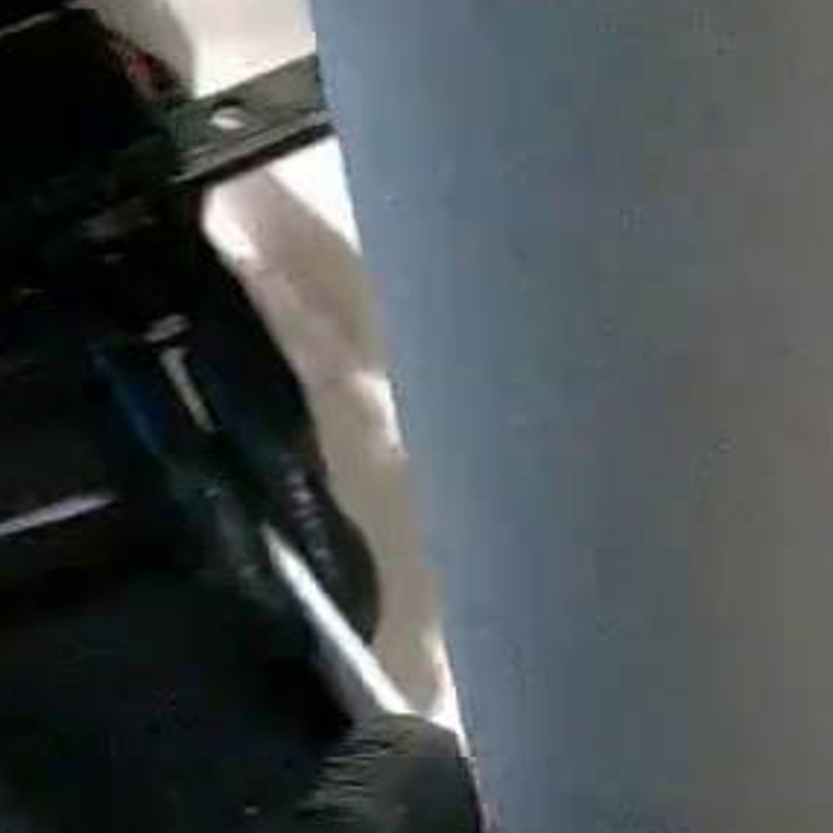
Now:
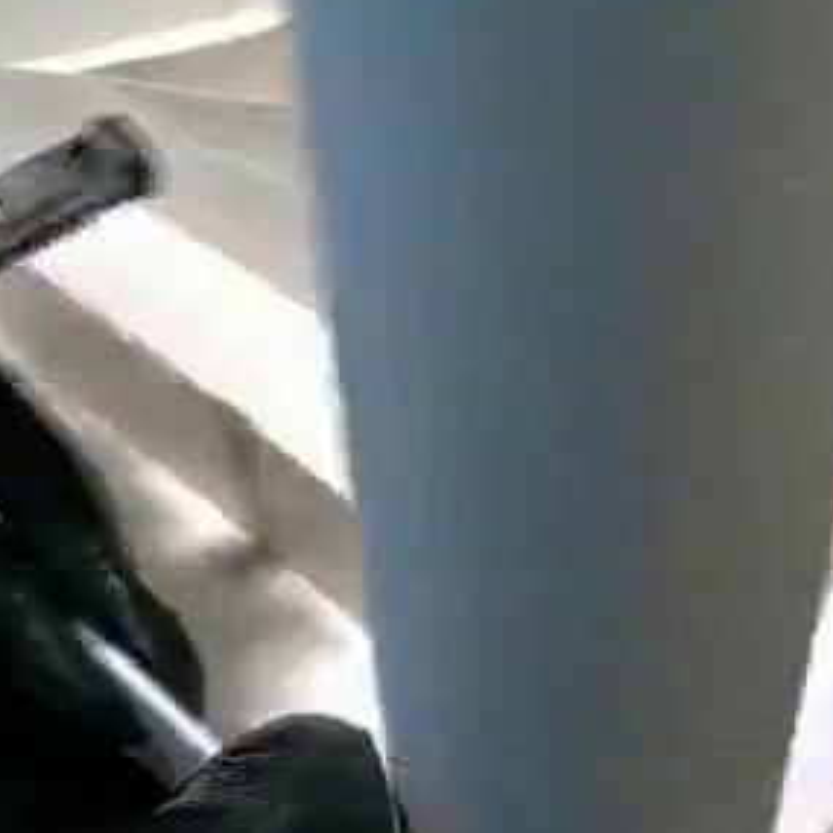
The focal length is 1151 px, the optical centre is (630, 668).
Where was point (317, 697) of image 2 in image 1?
hidden
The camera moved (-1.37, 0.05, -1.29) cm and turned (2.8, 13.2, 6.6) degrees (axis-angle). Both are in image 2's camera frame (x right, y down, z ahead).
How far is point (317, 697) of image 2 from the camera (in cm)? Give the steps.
Same point in image 1: hidden, so can't triangulate
Estimated depth ≈ 22.6 cm
